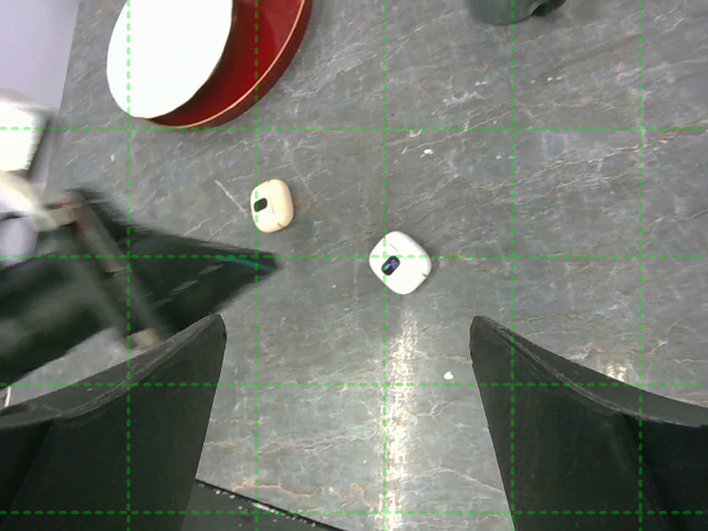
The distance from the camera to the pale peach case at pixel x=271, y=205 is 44.0 centimeters.
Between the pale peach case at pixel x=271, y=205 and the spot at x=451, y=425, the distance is 26.8 centimeters.
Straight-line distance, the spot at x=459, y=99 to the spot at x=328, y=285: 21.5 centimeters.
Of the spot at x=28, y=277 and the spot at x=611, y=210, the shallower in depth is the spot at x=28, y=277.
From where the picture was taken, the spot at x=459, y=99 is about 39.7 centimeters away.
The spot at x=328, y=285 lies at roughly 42.7 centimeters from the camera.
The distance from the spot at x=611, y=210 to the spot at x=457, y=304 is 14.0 centimeters.
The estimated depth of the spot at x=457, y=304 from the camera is 37.2 centimeters.
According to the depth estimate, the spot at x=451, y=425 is 35.9 centimeters from the camera.
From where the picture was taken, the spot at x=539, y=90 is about 36.8 centimeters away.
